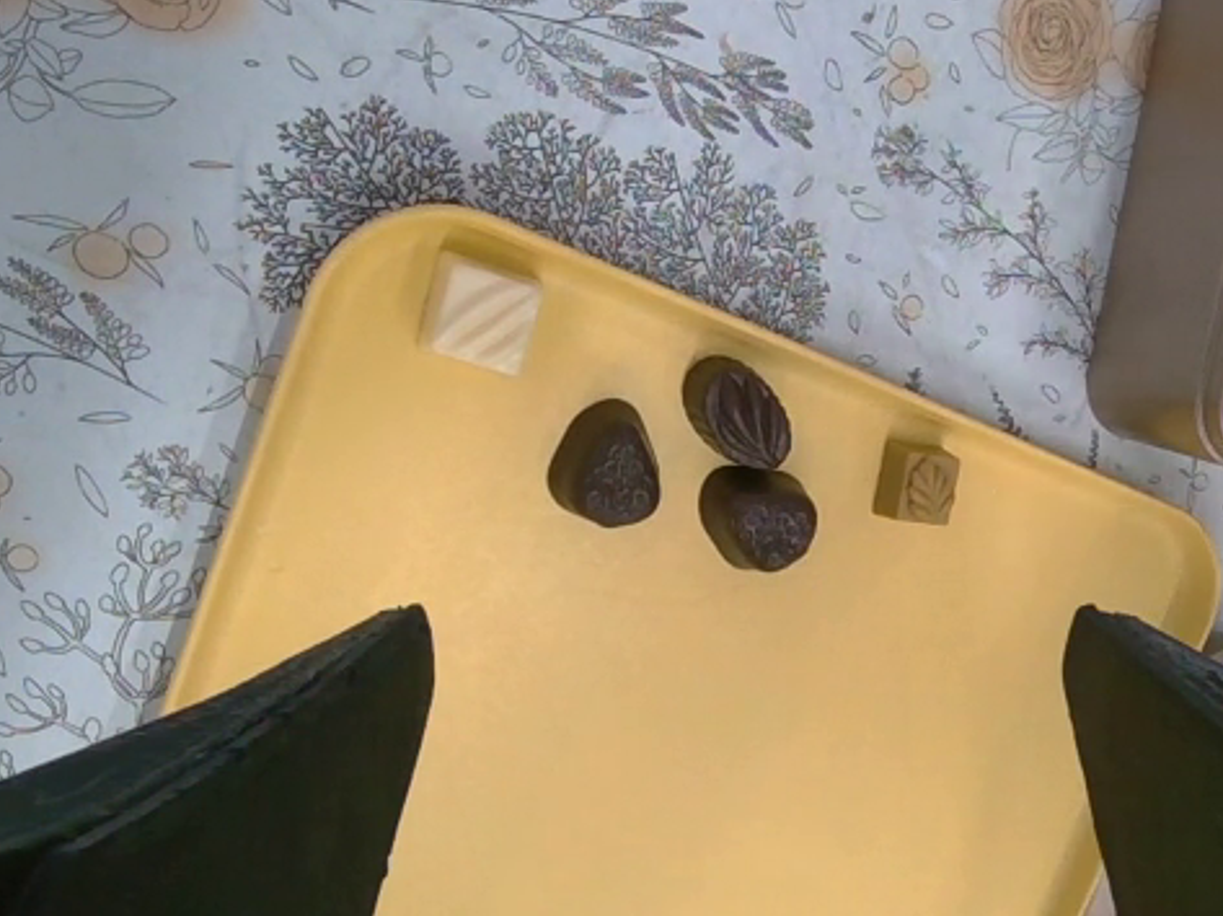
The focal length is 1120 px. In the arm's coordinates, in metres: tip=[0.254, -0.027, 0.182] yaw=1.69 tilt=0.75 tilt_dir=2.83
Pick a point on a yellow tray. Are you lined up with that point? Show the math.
Yellow tray: at (745, 860)
Where the gripper would land if it went straight down: (541, 447)
Gap right in the image ≈ 0.060 m
Gap up in the image ≈ -0.138 m
Image right, in the arm's axes = (cos(yaw), sin(yaw)) = (cos(1.69), sin(1.69)) = (-0.119, 0.993)
Image up, in the arm's axes = (-sin(yaw), cos(yaw)) = (-0.993, -0.119)
Move = gap right * image right + gap up * image up = 0.060 * (-0.119, 0.993) + (-0.138) * (-0.993, -0.119) = (0.130, 0.076) m
Target = tip + move = (0.254, -0.027) + (0.130, 0.076) = (0.384, 0.049) m
Length of the move = sqrt(0.130^2 + 0.076^2) = 0.151 m
Lined up (within 0.02 m)? 0.151 >= 0.02, so no
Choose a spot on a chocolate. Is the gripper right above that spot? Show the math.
Chocolate: at (601, 474)
Where the gripper would land if it went straight down: (541, 447)
Gap right in the image ≈ 0.013 m
Gap up in the image ≈ -0.007 m
Image right, in the arm's axes = (cos(yaw), sin(yaw)) = (cos(1.69), sin(1.69)) = (-0.119, 0.993)
Image up, in the arm's axes = (-sin(yaw), cos(yaw)) = (-0.993, -0.119)
Move = gap right * image right + gap up * image up = 0.013 * (-0.119, 0.993) + (-0.007) * (-0.993, -0.119) = (0.005, 0.014) m
Target = tip + move = (0.254, -0.027) + (0.005, 0.014) = (0.259, -0.013) m
Length of the move = sqrt(0.005^2 + 0.014^2) = 0.015 m
Lined up (within 0.02 m)? 0.015 < 0.02, so yes
